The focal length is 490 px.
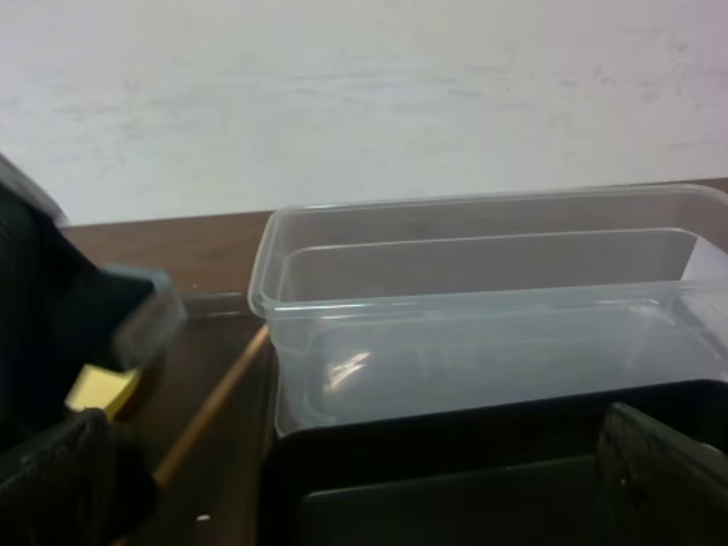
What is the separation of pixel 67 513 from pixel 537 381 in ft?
0.859

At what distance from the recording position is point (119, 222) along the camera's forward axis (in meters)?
0.602

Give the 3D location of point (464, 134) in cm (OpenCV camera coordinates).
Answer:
(11.8, -16.3, 58.0)

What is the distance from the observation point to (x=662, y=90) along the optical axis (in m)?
0.571

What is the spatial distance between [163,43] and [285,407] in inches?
16.35

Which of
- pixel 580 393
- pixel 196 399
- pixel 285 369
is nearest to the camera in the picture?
pixel 285 369

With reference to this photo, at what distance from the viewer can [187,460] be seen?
0.290 m

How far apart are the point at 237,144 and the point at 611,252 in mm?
407

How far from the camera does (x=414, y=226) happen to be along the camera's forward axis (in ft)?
1.187

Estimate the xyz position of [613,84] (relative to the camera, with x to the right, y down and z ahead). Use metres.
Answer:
(0.282, -0.214, 0.564)

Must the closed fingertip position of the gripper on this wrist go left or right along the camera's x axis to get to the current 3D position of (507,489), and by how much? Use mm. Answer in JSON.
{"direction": "right", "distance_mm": 80}

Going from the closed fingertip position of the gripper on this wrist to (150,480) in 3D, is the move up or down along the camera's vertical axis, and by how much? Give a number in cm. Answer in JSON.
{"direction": "down", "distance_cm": 6.7}

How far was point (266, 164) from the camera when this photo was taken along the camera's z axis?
0.581 meters

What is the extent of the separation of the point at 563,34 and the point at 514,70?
6.0 centimetres

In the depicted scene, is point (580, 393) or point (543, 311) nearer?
point (543, 311)

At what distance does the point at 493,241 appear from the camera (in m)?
0.370

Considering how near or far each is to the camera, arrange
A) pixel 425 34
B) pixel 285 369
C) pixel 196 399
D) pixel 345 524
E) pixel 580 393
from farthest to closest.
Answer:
pixel 425 34 > pixel 196 399 > pixel 580 393 > pixel 285 369 > pixel 345 524

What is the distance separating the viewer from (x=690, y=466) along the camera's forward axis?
69mm

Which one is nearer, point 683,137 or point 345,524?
point 345,524

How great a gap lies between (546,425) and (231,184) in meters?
0.453

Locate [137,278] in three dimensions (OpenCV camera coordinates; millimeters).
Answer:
(-92, 2, 196)

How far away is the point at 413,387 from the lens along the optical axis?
29.2 centimetres

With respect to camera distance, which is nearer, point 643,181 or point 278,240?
point 278,240

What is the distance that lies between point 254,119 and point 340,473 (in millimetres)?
420

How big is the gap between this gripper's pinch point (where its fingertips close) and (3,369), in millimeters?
114

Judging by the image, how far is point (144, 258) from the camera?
51.9 centimetres

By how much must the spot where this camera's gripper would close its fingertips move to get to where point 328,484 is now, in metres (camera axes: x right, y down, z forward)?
(-0.016, 0.080, 0.172)
